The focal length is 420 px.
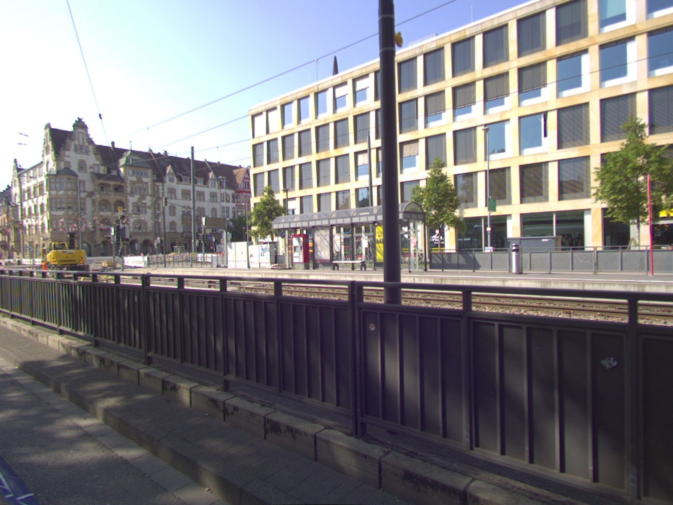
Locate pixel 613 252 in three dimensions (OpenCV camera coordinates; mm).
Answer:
(19265, 0, 29871)

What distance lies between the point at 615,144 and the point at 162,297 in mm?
31394

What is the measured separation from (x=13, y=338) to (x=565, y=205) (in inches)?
1318

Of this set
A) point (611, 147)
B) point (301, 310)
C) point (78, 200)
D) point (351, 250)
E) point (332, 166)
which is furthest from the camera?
point (78, 200)

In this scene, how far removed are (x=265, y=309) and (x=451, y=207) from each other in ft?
81.8

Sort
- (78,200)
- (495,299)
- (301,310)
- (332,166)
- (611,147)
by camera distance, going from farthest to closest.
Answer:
1. (78,200)
2. (332,166)
3. (611,147)
4. (495,299)
5. (301,310)

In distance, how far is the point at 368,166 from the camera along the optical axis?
4289 centimetres

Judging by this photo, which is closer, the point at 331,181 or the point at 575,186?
the point at 575,186

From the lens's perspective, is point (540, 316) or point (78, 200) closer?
point (540, 316)

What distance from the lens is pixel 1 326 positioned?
7.81 metres

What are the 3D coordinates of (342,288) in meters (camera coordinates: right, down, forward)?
(0.21, 1.27, 15.30)

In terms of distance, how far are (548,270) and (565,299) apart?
539 cm

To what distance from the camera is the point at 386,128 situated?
2678 millimetres

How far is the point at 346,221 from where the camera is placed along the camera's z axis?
63.7ft

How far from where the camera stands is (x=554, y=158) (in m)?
31.7

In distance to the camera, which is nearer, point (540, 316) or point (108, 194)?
point (540, 316)

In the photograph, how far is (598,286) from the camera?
1.77m

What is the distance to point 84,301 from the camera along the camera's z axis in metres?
5.46

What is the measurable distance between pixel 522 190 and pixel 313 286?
24122mm

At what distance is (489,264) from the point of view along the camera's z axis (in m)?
17.1

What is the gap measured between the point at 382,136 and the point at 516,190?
3422 cm

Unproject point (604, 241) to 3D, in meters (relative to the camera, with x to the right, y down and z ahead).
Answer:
(18.94, -0.76, 30.25)

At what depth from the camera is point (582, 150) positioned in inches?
1204
